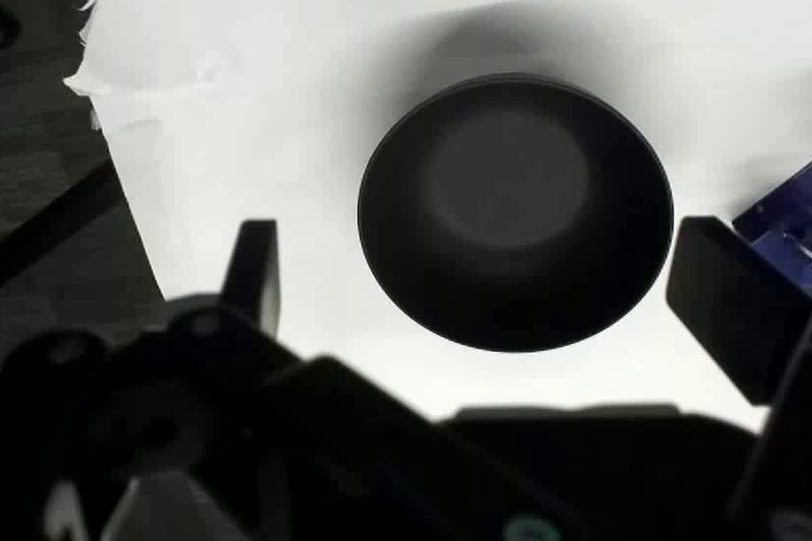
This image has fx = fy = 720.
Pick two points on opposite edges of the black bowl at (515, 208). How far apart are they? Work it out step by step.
True span ~ 17.9 cm
Opposite edges: (359, 212), (672, 212)
Apparent span = 672 - 359 = 313 px
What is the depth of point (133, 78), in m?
0.460
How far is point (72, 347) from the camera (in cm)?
10.3
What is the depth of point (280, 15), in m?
0.450
